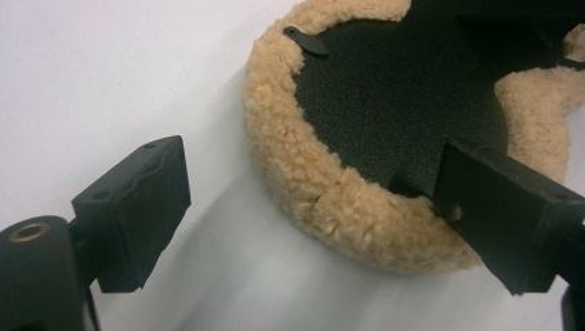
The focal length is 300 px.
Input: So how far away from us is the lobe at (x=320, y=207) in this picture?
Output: 94 millimeters
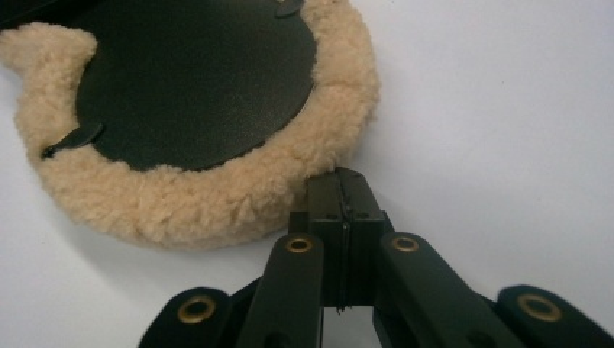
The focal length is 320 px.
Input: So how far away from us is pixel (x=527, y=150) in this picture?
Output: 123 millimeters
